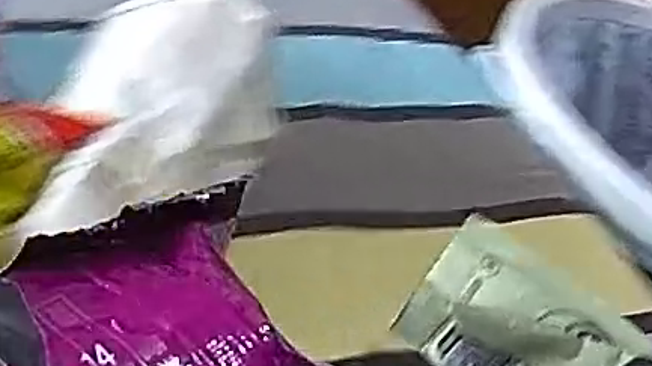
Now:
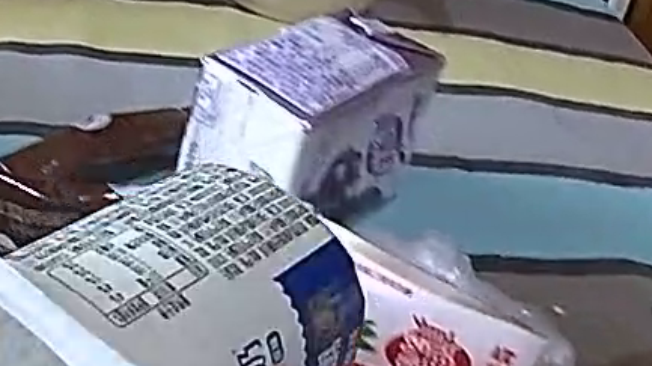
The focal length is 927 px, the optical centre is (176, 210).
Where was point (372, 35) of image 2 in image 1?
out of view
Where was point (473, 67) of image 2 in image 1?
out of view
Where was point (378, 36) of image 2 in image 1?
out of view
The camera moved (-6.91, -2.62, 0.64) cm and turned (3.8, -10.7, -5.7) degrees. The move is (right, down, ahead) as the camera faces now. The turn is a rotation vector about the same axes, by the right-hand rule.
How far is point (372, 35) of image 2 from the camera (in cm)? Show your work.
Match in image 1: out of view, so can't triangulate
Estimated depth ~ 25.7 cm
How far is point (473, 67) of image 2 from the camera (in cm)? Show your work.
Match in image 1: out of view, so can't triangulate
Estimated depth ~ 37.4 cm
